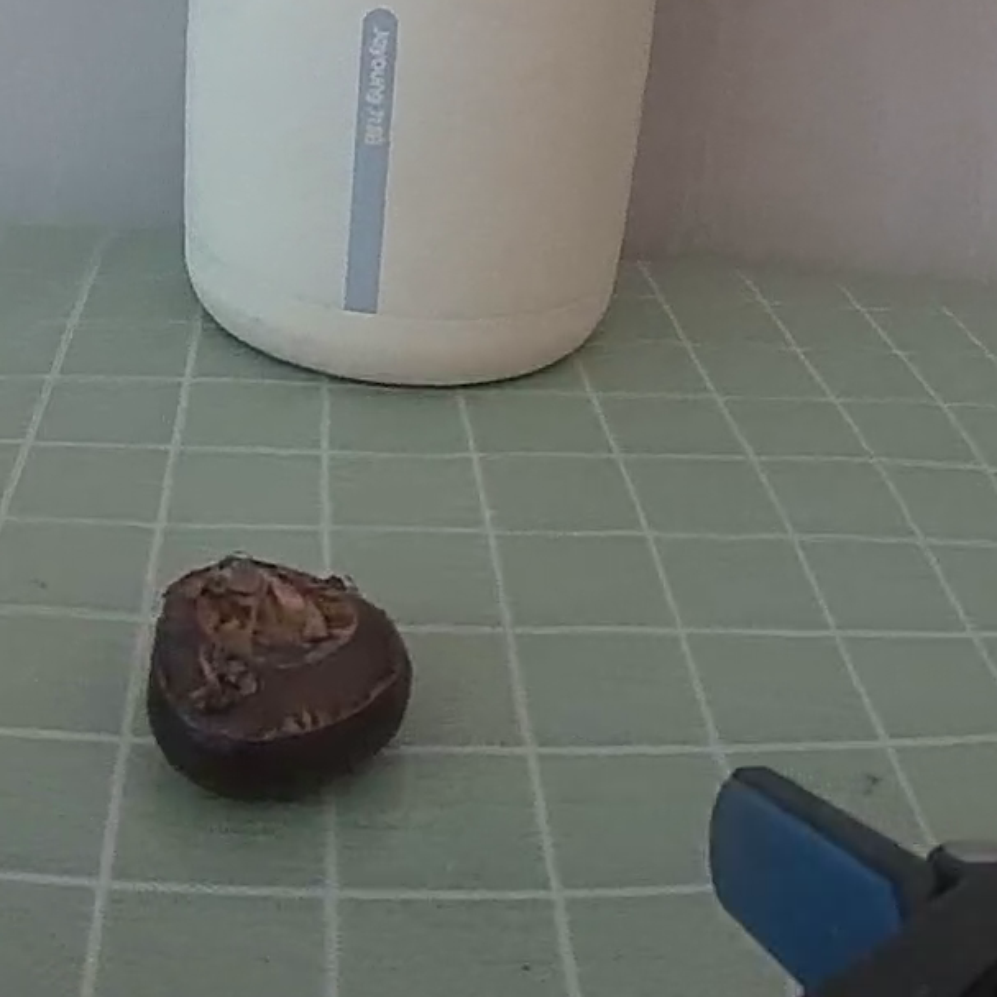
Suppose the dark brown fruit at <280, 680> was accidentally set down in the cream jug at <432, 32>'s spot. To return it, should it go right or left in this view?
left

A graduated filter darkens the photo progressively toward its top edge. Which of the cream jug at <432, 32> or the dark brown fruit at <280, 680> gets darkened more?
the cream jug

If the photo is rotated 180 degrees, on which side of the dark brown fruit at <280, 680> does the cream jug at <432, 32> appear, left or right?
left

